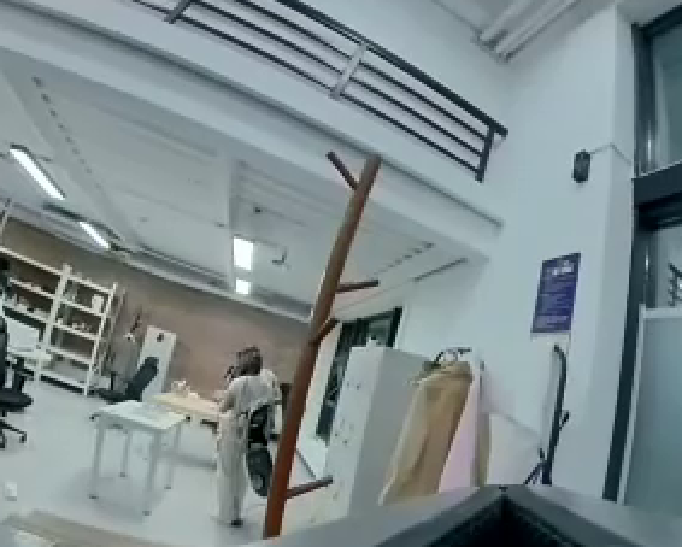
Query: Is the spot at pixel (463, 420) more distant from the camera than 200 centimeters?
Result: No.
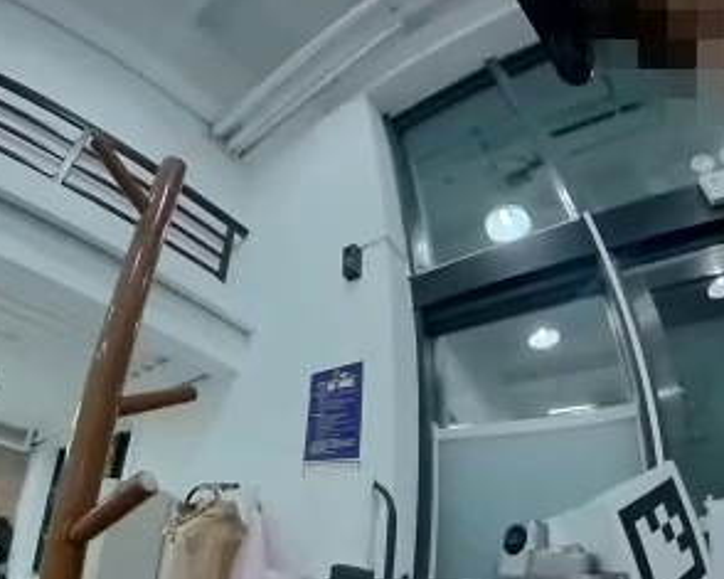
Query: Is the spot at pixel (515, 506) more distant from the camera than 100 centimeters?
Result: Yes.
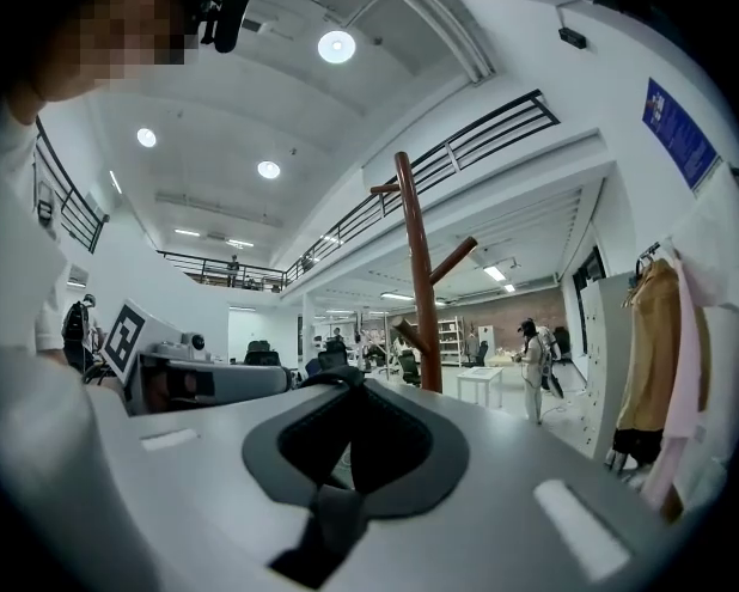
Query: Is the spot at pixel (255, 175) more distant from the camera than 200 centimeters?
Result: Yes.
